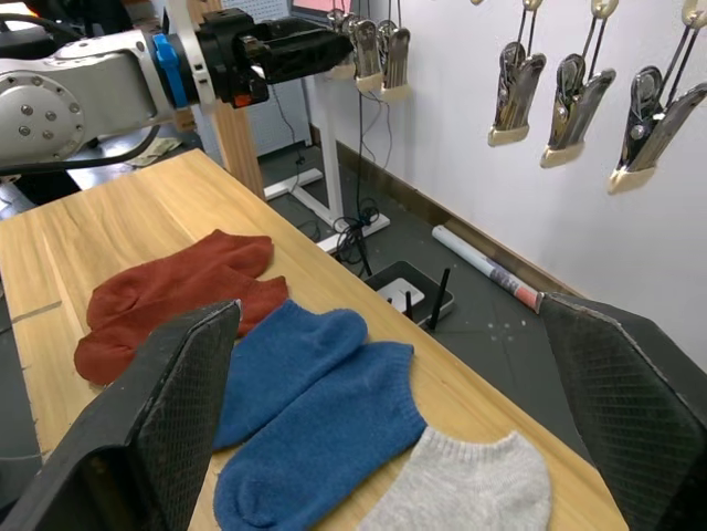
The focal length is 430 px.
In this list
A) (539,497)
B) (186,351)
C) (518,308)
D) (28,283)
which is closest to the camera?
(186,351)

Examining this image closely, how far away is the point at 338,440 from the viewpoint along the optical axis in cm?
30.0

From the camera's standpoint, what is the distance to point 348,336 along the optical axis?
35.8cm

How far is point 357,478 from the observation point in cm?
28.0

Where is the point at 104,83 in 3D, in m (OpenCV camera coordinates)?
(-0.160, -0.116, 0.273)

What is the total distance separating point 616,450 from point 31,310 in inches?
20.37

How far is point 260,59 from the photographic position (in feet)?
0.969

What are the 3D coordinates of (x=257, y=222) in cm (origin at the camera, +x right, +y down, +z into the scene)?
(-11.1, -4.8, 50.3)

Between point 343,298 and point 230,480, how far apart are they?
6.97 inches

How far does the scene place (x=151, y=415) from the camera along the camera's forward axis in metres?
0.061

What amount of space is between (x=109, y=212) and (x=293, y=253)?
274 mm

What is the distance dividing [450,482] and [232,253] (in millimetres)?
296

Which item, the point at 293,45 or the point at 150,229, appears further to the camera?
the point at 150,229

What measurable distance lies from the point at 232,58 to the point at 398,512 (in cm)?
32.4

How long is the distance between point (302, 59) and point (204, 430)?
0.936 feet

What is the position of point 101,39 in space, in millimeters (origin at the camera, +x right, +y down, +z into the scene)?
(-170, -151, 286)

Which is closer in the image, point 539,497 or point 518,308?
point 539,497

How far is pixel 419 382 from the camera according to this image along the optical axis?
33.0cm

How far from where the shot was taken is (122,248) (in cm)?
49.3

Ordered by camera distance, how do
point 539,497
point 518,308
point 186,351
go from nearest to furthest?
point 186,351 < point 539,497 < point 518,308

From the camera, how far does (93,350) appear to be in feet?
1.243

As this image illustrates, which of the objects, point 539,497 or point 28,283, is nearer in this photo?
point 539,497

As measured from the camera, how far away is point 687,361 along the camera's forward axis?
0.067m
